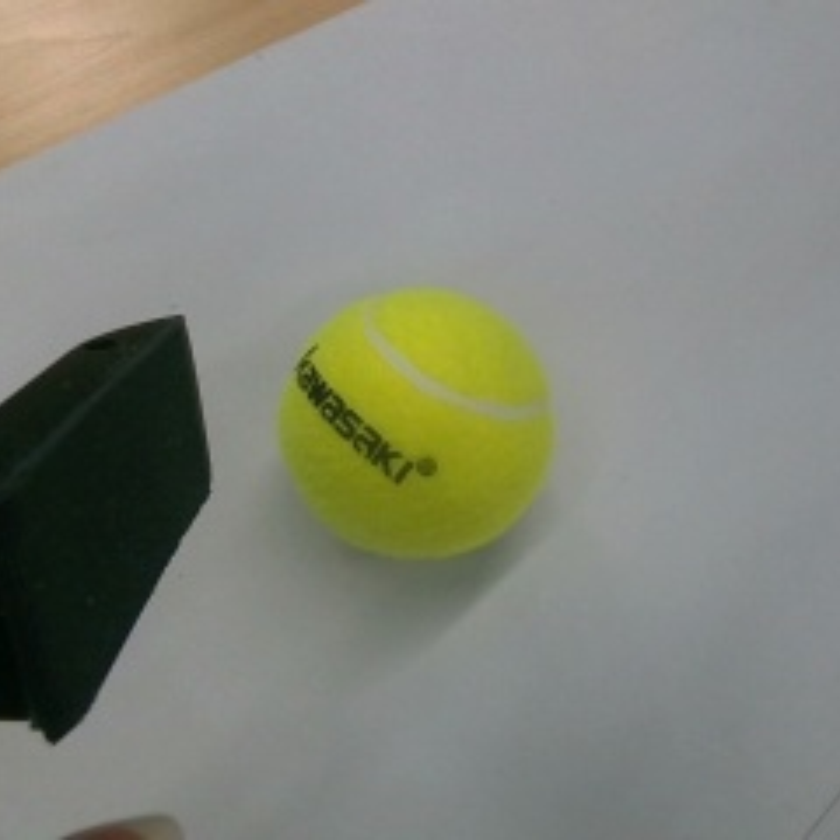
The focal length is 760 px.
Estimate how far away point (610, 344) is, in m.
0.243
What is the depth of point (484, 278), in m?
0.244
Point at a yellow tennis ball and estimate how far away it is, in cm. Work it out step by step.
Position in the image: (418, 421)
Endpoints: (281, 423), (551, 423)
Apparent size = 551 − 281 = 270 px
Actual size ≈ 6.1 cm
Depth = focal length × actual size / apparent size = 760 × 6.1 / 270 = 17.2 cm
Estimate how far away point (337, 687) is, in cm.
19.1
